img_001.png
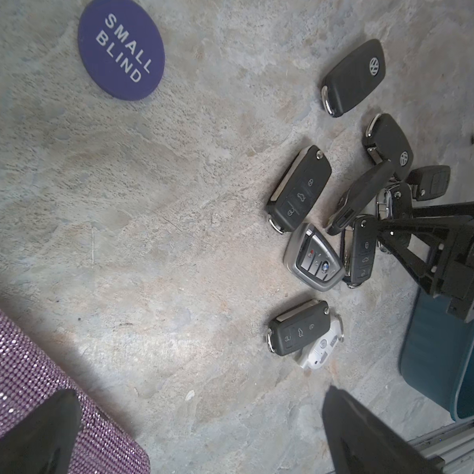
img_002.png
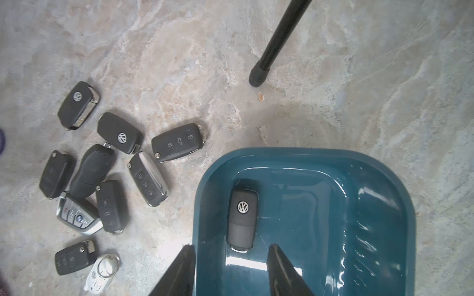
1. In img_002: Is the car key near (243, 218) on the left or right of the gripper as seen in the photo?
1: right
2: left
1
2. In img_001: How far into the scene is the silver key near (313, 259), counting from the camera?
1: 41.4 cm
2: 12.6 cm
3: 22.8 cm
3
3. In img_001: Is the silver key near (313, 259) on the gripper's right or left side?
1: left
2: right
2
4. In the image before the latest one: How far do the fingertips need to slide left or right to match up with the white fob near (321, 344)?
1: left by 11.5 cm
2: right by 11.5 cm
2
